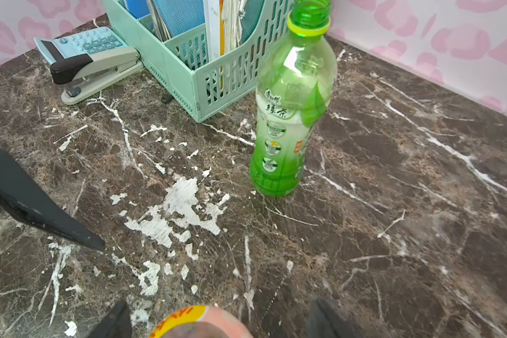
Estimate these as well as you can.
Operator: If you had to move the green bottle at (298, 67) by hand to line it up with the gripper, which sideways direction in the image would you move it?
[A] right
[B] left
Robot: B
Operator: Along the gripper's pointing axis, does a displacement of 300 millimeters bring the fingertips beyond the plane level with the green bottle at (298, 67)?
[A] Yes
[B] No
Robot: A
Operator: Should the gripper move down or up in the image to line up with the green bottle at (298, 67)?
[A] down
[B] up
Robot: B
